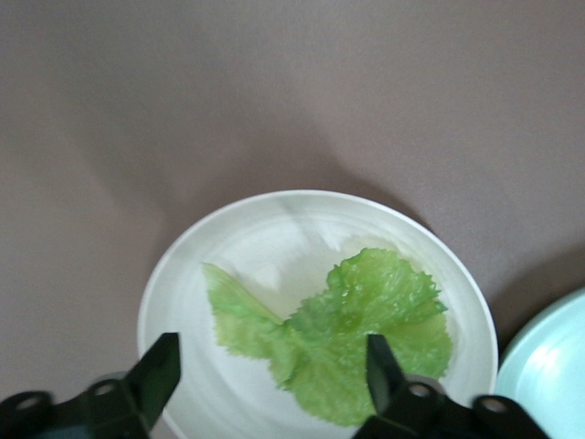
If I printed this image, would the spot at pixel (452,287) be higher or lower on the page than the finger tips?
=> In the image, the spot at pixel (452,287) appears higher than the finger tips.
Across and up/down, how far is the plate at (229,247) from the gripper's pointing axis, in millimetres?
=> Aligning the claw with the plate at (229,247) in the gripper's frame takes 32 millimetres to the left and 41 millimetres up.
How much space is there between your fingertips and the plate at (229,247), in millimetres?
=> Measured at the fingertips, my distance to the plate at (229,247) is 88 millimetres.
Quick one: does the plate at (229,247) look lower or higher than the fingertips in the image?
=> In the image, the plate at (229,247) appears higher than the fingertips.
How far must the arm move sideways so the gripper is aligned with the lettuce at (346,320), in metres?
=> The side offset from the fingertips to the lettuce at (346,320) works out to 0.043 metres to the right.
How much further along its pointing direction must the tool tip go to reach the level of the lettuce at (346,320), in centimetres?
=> Moving straight along its axis, the tool tip reaches the level of the lettuce at (346,320) after 6.0 centimetres.
